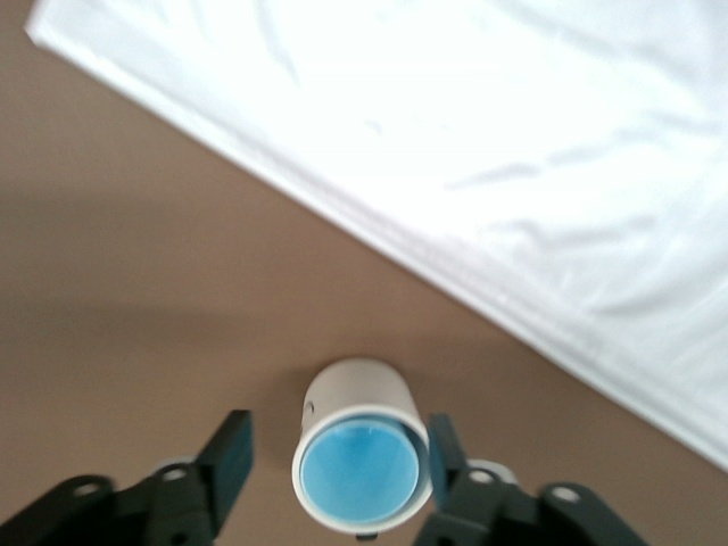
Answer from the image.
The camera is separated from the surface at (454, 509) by 9.9 centimetres.
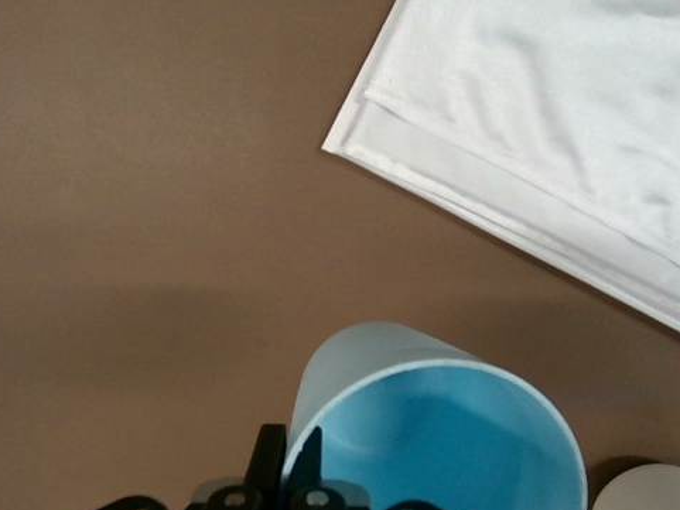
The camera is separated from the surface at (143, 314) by 39.0 centimetres.
